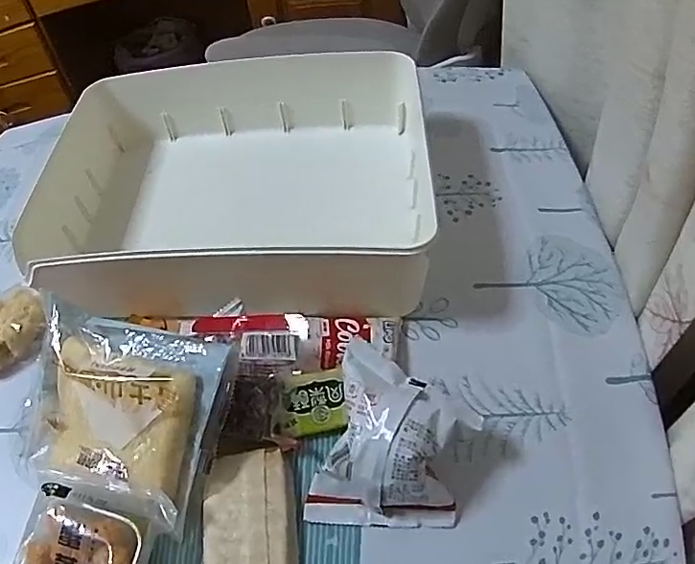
What's the z-distance of pixel column 686, row 320 from the camera (millimetres)?

Approx. 353 mm.

Give me the depth of pixel column 220, row 333. Use millimetres.

Approx. 375 mm.

For this image, determine the depth of pixel column 638, row 378. Use millimetres.

Approx. 400 mm.

Kindly provide the distance between pixel column 382, row 241 and pixel column 220, row 333. Use millimetres.

Approx. 168 mm.

How far is pixel column 505, row 558 from where the picture was taken (millimetres)?

Approx. 327 mm.

How much is the distance from pixel column 505, row 558 to pixel column 414, row 314 (millimetres)?

Approx. 189 mm.

What distance separates pixel column 277, row 479 from pixel column 686, row 320 (millimetres)?

Approx. 297 mm.

